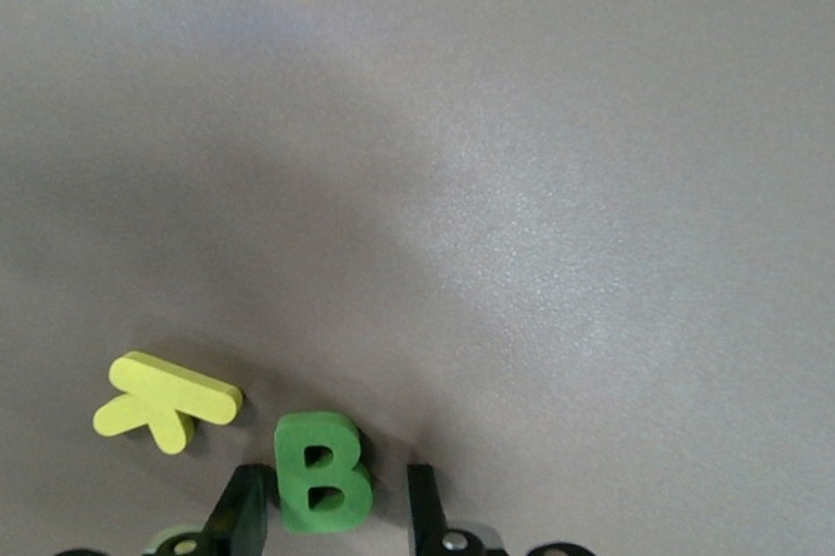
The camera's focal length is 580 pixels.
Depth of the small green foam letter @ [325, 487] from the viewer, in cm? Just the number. 15.6
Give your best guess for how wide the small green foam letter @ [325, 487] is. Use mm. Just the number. 22
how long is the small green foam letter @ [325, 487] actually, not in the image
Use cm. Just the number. 3.2
